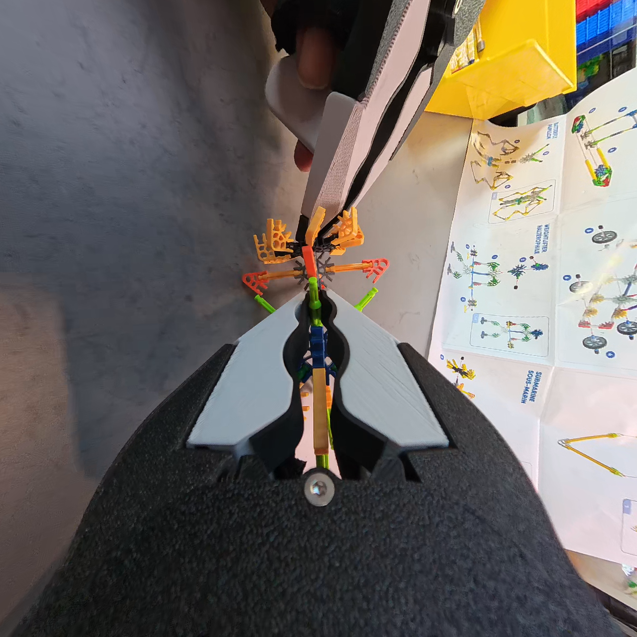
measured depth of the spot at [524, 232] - 13 in
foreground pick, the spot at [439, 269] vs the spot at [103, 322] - The spot at [103, 322]
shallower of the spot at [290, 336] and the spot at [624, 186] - The spot at [290, 336]
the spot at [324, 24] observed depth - 4 in
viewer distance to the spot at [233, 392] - 3 in
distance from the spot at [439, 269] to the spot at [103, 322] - 13 in
